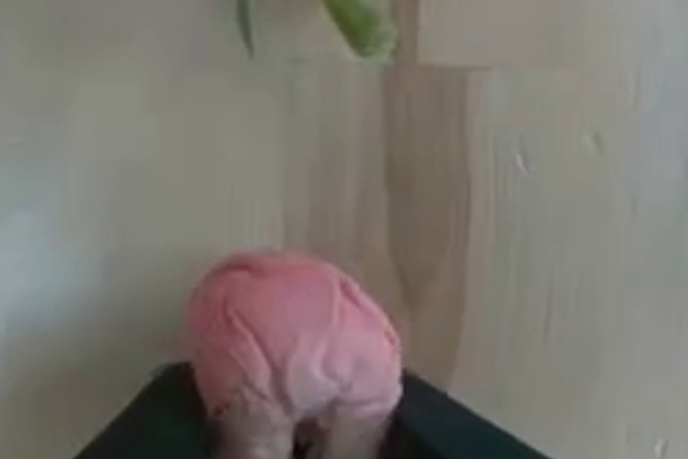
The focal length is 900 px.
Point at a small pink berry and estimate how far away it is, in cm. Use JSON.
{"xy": [291, 344], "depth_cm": 9.1}
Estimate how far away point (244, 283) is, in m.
0.096
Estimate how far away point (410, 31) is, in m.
0.114
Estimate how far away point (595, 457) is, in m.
0.116
